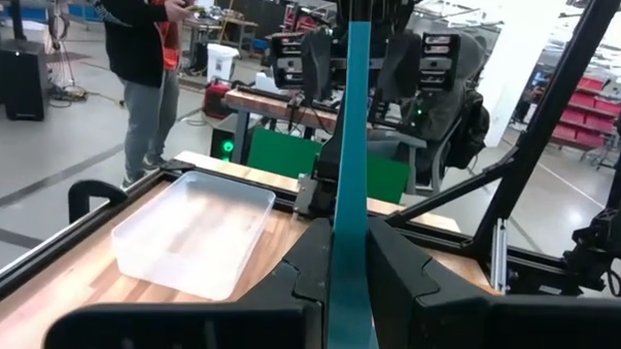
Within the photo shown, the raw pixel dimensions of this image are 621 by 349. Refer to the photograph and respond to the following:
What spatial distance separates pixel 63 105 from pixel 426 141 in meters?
3.565

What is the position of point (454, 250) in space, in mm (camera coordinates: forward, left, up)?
(734, -321, -169)

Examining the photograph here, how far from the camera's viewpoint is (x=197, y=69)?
5181mm

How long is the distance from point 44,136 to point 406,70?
3325mm

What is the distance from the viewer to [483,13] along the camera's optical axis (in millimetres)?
4382

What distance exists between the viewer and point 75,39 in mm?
5288

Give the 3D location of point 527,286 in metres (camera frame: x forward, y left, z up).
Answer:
(0.731, -0.487, -0.251)

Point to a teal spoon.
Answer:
(352, 144)

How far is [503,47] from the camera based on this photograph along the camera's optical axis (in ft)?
14.438

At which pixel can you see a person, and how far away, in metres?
(148, 50), 1.715 metres

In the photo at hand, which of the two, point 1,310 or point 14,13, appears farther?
point 14,13

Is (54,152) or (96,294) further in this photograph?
(54,152)

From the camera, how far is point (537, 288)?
2.397 ft

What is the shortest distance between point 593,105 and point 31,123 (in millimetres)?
6934

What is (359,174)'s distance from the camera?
0.107 meters

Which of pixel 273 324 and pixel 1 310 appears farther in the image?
pixel 1 310

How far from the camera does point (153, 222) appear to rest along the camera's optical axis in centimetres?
57.9

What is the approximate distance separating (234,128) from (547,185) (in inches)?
165.00

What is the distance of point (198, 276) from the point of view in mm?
467
